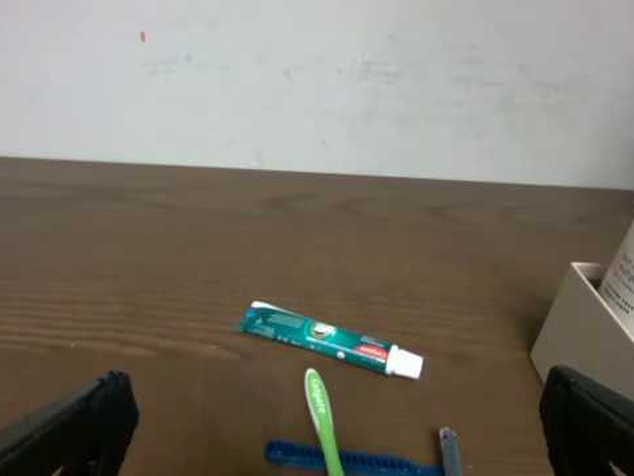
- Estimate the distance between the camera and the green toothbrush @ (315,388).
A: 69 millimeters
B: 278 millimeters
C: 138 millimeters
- B
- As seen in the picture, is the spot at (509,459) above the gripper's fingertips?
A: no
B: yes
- A
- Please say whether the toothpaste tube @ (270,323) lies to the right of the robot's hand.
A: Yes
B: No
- B
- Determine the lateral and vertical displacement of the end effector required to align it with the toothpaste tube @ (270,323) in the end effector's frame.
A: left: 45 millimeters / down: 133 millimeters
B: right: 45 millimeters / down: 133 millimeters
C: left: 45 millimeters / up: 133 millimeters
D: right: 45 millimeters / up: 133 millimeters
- A
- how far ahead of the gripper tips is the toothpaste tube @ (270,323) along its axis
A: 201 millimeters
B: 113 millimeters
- A
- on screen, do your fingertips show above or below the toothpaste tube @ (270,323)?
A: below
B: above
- A
